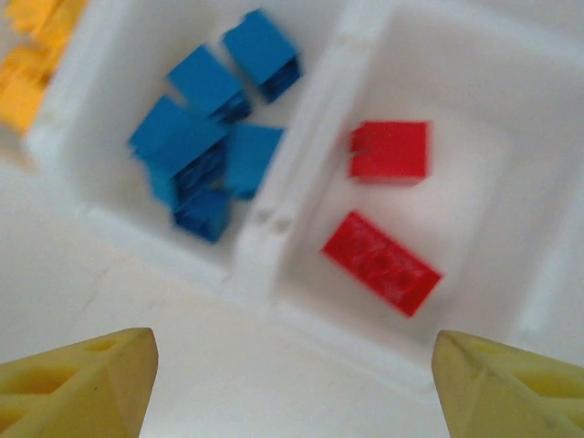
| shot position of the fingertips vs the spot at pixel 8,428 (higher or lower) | higher |
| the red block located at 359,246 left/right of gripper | right |
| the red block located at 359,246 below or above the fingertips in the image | above |
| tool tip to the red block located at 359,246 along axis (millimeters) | 111 |
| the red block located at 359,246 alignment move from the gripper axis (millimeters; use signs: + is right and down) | (38, 36) |
